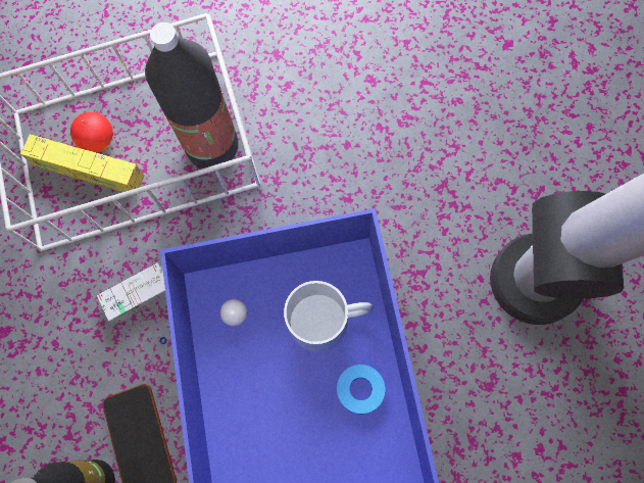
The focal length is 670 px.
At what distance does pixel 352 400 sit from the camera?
3.071 ft

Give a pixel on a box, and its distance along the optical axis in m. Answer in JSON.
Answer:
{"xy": [82, 164], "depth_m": 1.024}

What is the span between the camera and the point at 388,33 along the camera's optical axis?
113.0 cm

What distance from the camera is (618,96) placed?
1082 mm

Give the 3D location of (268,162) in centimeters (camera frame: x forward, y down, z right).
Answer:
(106.8, -12.6, -8.6)

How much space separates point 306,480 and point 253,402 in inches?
5.10

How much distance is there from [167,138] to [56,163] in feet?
0.59

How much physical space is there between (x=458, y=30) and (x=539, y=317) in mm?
500

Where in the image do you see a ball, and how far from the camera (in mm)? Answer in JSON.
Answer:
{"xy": [233, 312], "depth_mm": 956}

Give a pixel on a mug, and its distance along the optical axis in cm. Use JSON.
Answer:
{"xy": [319, 315], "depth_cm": 98.7}

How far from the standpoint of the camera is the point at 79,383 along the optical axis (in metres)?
0.97

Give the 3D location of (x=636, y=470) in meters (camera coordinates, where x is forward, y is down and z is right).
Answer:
(0.921, 0.309, 0.424)

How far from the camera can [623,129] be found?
106.6cm

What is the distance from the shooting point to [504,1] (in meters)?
1.14

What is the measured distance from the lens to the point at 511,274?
968 millimetres

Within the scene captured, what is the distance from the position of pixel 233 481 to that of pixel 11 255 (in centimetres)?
49.4

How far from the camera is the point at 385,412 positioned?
0.95 meters
